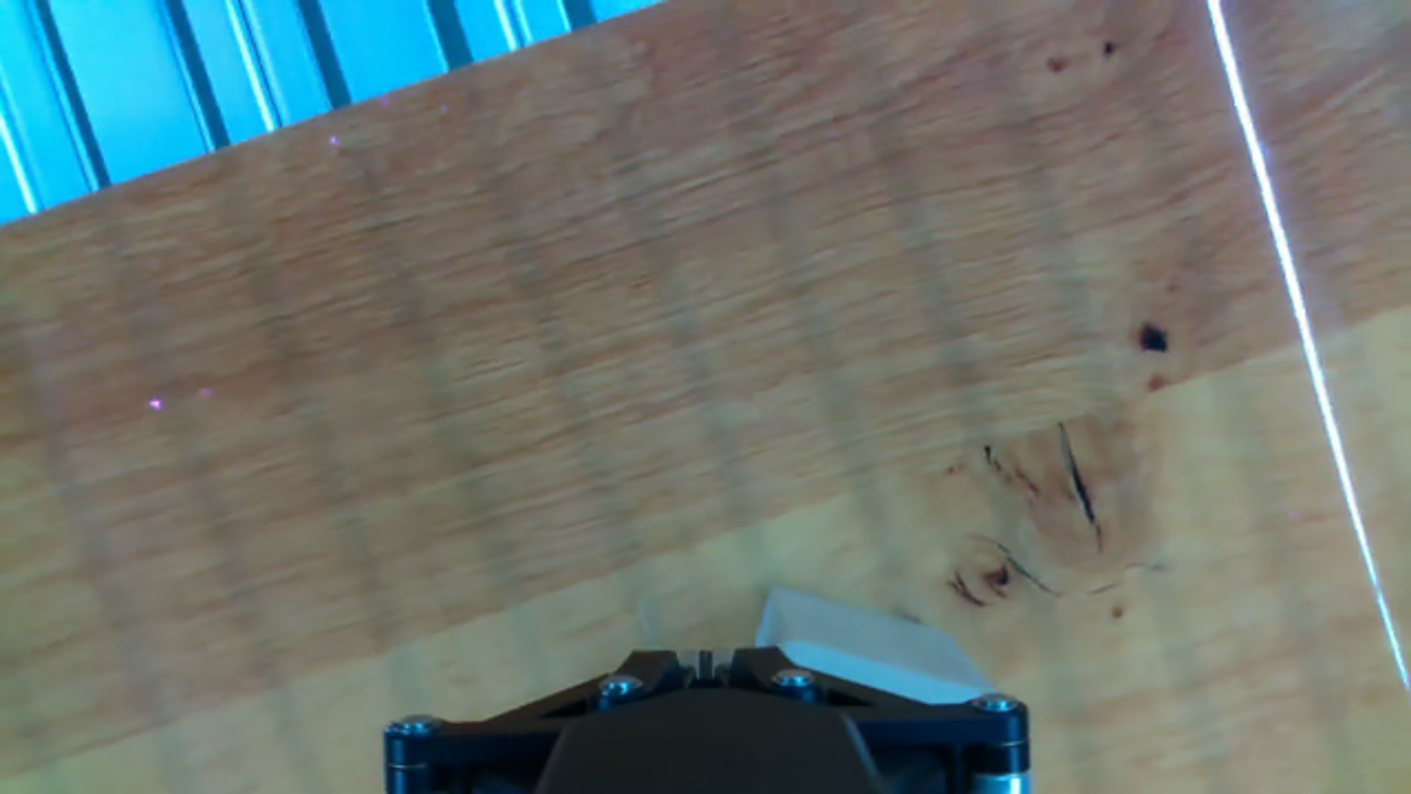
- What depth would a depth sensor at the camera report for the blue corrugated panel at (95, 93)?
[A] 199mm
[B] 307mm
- [B]
